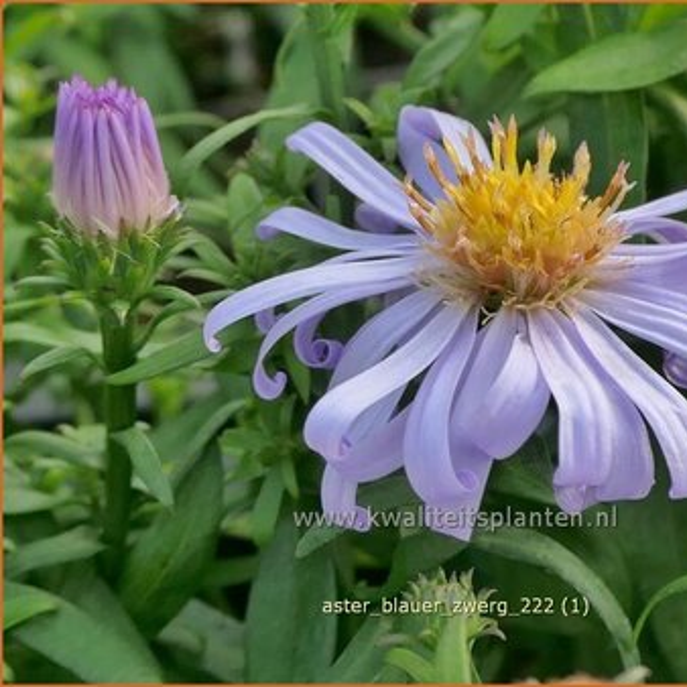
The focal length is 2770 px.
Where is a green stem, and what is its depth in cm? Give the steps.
Position in the image: (114, 450)
Opposite edges: (114, 578), (118, 318)
Size in pixels = √((118 − 114)² + (578 − 318)²) = 260 px
True size ≈ 1.8 cm
Depth = focal length × true size ÷ size in pixels = 2770 × 1.8 ÷ 260 = 19.2 cm
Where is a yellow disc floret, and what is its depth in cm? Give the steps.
Position in the image: (517, 222)
Opposite edges: (411, 208), (620, 234)
Size in pixels = √((620 − 411)² + (234 − 208)²) = 211 px
True size ≈ 1.4 cm
Depth = focal length × true size ÷ size in pixels = 2770 × 1.4 ÷ 211 = 18.4 cm
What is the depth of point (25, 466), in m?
0.215
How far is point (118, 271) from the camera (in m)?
0.187
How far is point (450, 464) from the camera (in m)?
0.169
